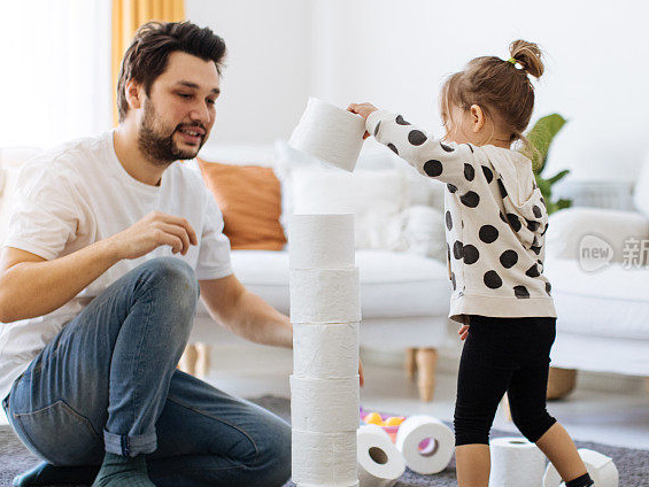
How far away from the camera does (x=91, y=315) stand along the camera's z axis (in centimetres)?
180

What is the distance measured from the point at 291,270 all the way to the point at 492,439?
90 centimetres

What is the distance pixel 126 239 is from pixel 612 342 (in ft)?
5.09

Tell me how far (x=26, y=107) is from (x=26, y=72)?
144 millimetres

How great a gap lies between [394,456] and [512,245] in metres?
0.55

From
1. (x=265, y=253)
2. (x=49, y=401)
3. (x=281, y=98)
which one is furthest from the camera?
(x=281, y=98)

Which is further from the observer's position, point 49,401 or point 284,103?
point 284,103

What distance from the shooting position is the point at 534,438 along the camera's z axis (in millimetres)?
1729

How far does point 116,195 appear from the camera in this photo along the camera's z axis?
193 centimetres

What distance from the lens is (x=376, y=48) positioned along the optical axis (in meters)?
4.64

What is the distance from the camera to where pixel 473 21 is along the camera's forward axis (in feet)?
13.7

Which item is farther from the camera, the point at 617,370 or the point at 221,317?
the point at 617,370

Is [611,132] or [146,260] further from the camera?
[611,132]

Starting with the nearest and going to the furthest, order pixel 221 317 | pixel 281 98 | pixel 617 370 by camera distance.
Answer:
pixel 221 317
pixel 617 370
pixel 281 98

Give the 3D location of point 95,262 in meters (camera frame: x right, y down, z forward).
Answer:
(-0.39, 0.03, 1.69)

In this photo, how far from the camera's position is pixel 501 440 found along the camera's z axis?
208 cm

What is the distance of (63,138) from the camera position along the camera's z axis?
4.29m

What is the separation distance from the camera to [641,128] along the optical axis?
3629mm

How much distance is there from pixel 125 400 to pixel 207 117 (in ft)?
1.90

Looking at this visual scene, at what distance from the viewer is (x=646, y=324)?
8.47ft

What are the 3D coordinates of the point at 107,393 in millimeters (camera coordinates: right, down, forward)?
(-394, 272, 1807)

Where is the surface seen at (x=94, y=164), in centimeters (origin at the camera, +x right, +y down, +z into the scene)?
(-44, -15, 193)

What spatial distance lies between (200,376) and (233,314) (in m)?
1.77
